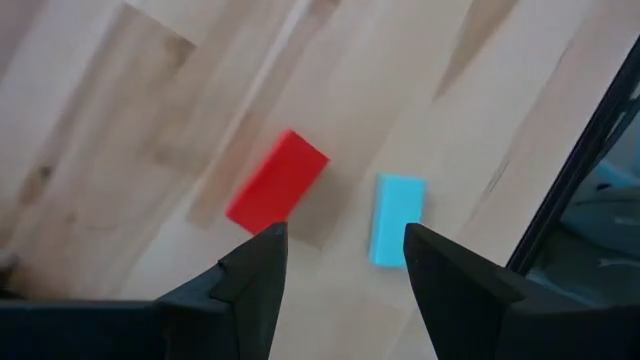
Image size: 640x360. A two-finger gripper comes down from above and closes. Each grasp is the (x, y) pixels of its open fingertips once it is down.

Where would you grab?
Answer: [[359, 233], [430, 210]]

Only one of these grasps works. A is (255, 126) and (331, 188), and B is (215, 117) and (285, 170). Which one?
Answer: A

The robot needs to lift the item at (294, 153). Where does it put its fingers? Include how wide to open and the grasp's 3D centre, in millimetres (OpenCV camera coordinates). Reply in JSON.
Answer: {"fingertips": [[241, 156], [307, 206]], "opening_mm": 53, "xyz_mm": [-30, -1, 205]}

